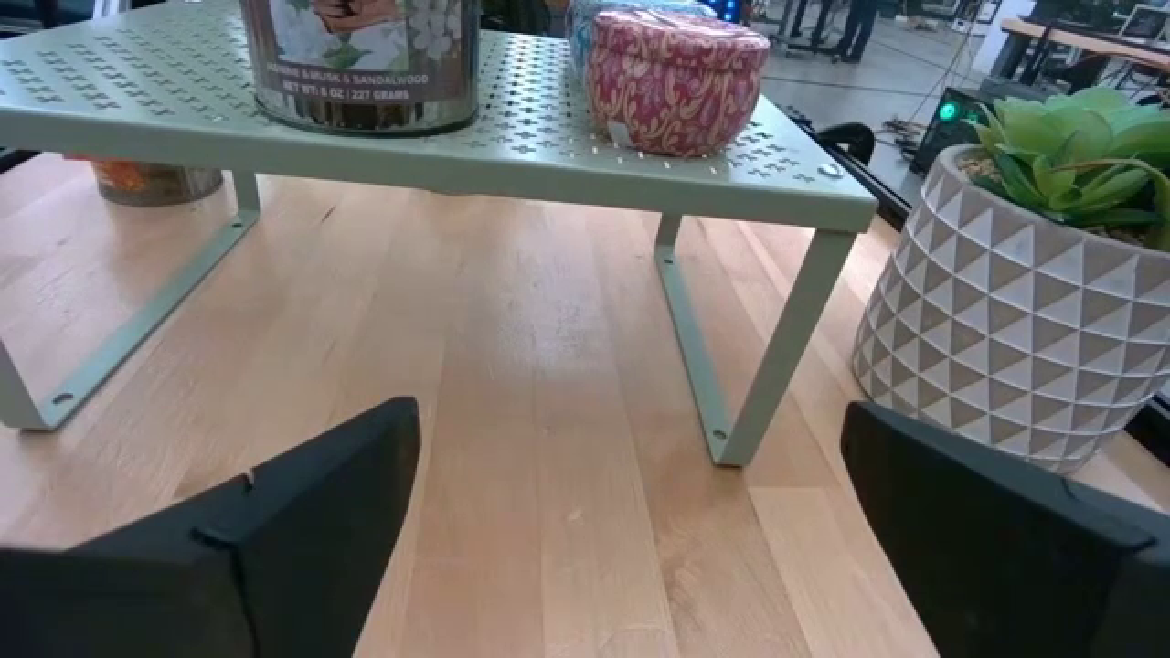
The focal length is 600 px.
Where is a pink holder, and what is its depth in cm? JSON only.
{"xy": [671, 77], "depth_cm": 18.6}
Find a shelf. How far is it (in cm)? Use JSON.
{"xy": [549, 147], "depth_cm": 19.6}
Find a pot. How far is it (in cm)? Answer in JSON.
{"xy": [1015, 302], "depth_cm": 25.0}
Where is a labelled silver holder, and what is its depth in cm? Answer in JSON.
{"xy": [361, 64], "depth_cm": 17.1}
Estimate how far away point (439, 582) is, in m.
0.209
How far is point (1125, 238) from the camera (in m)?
0.244
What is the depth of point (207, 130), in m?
0.174
